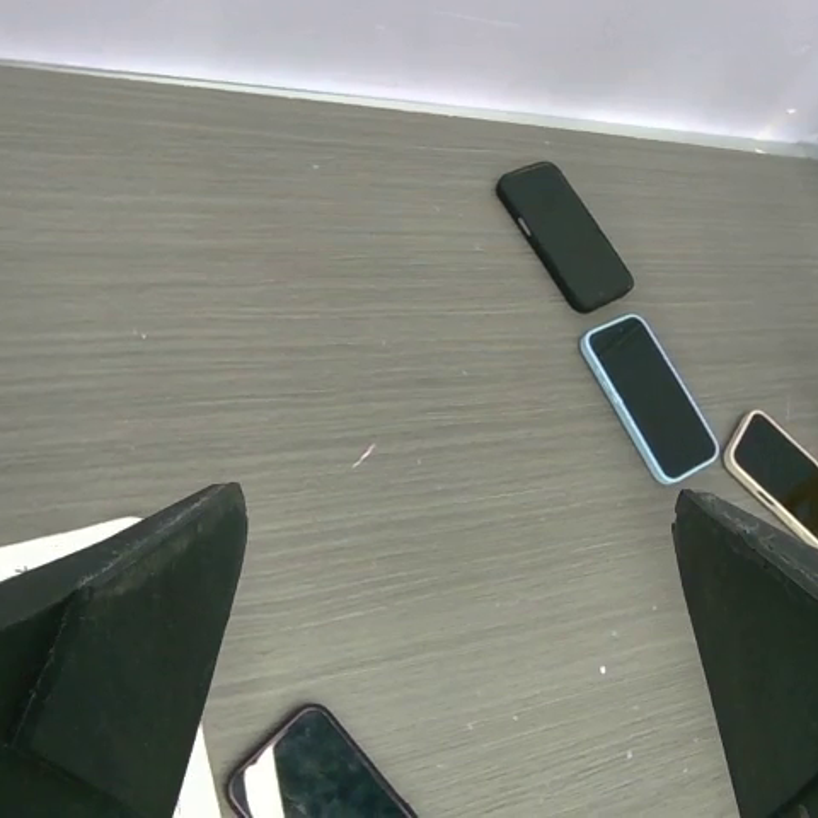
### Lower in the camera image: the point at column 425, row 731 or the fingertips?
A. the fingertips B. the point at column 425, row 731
B.

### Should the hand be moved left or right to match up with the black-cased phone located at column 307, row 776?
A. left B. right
A.

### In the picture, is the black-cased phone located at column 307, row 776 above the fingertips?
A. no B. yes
A.

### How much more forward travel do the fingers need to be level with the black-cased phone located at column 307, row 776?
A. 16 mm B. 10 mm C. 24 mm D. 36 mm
D.

